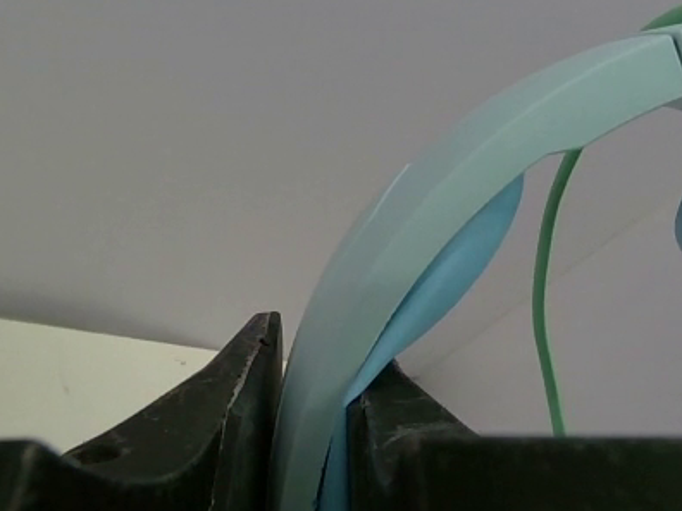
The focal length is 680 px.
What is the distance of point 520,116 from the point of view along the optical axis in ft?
0.326

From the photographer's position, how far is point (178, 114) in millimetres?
498

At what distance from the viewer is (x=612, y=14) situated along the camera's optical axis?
53.4cm

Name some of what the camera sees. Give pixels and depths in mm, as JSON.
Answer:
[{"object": "headband", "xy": [489, 148], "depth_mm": 99}]

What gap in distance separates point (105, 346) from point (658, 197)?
2.024 feet

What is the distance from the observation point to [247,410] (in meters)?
0.093

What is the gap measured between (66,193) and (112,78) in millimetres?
118

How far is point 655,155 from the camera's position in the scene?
69.4 centimetres

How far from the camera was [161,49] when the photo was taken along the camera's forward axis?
0.452 m

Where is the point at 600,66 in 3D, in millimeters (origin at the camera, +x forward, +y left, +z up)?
(100, -38, 28)

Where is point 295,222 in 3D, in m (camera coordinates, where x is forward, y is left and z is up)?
(0.629, 0.042, 0.030)

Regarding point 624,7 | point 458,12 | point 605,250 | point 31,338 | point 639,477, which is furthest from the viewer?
point 605,250

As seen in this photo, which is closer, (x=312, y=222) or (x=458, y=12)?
(x=458, y=12)

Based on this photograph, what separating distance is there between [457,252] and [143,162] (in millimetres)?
459

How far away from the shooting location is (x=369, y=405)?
9.2cm

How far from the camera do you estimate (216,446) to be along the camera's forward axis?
0.076 m

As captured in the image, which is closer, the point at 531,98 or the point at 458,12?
the point at 531,98

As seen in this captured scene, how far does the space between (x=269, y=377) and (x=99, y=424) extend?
0.553 meters
